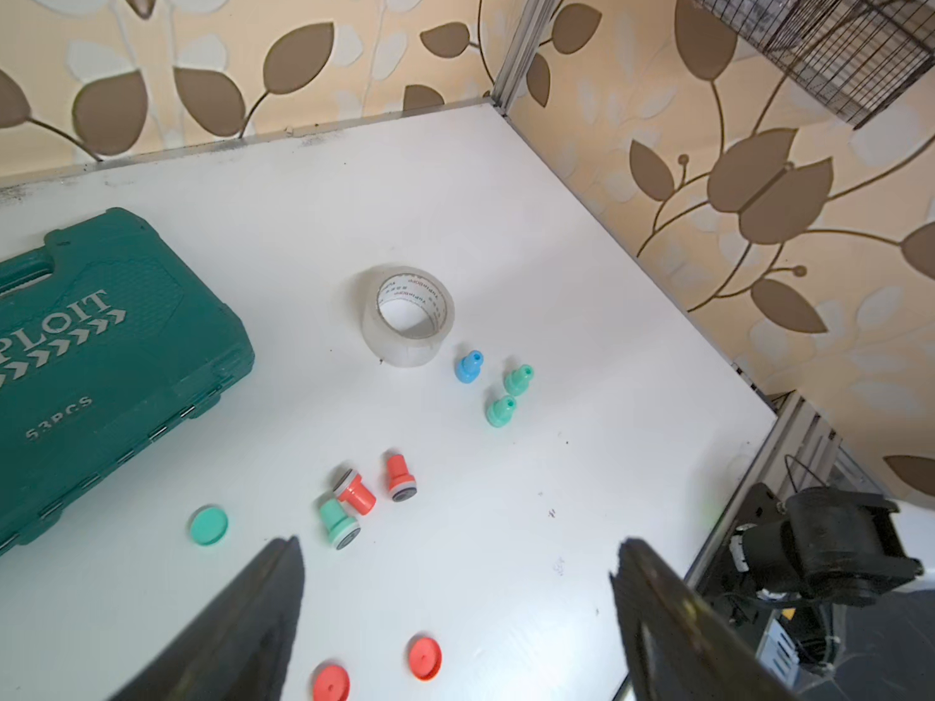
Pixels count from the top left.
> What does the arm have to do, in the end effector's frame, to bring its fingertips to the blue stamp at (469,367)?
right: 1.1 cm, down: 16.4 cm and forward: 33.2 cm
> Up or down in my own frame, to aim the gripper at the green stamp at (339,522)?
down
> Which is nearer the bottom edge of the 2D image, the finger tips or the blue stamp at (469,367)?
the finger tips
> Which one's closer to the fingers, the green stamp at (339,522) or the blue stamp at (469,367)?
the green stamp
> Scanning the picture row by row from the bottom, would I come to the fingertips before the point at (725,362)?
yes
